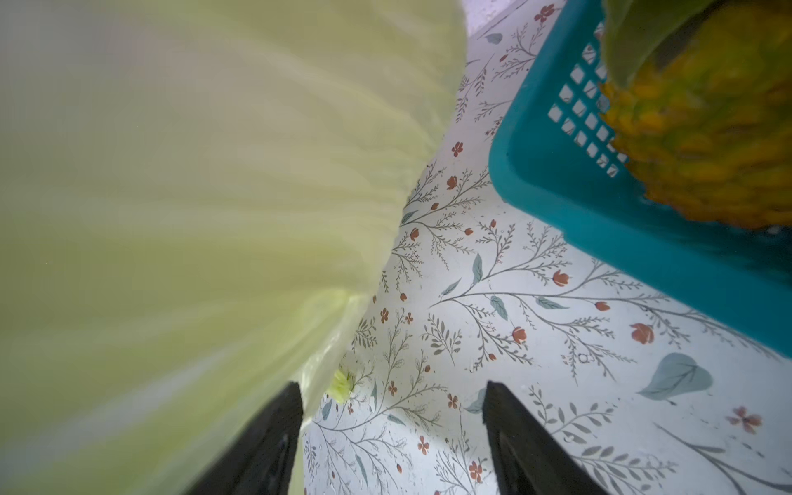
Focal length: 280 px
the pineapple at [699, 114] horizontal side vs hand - Right
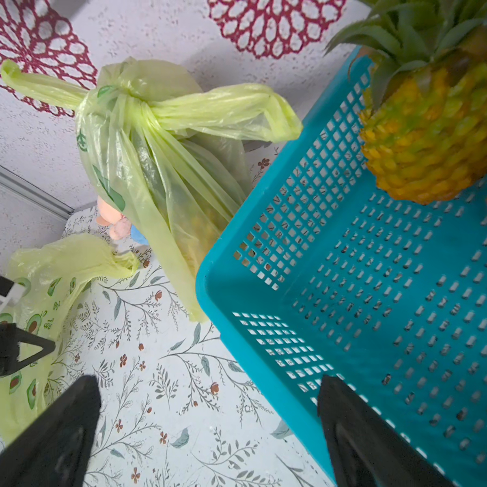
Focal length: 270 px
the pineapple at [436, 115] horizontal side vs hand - Right
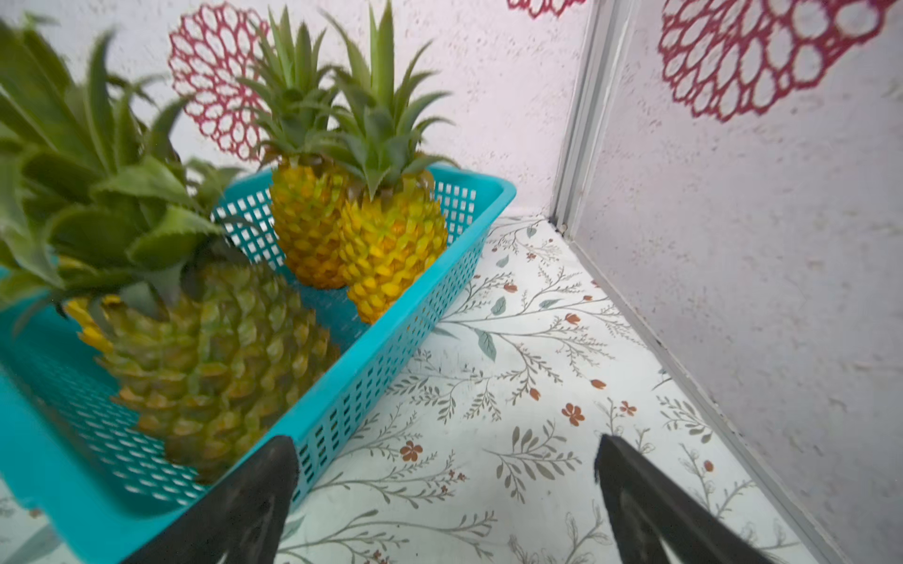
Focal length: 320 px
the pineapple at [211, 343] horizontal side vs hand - Left
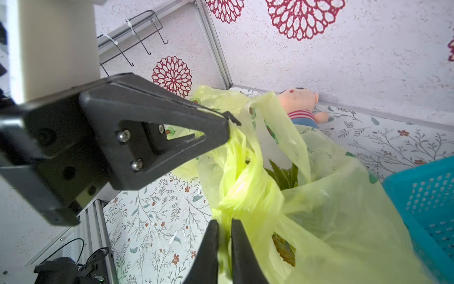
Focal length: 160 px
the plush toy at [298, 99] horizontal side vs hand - Right
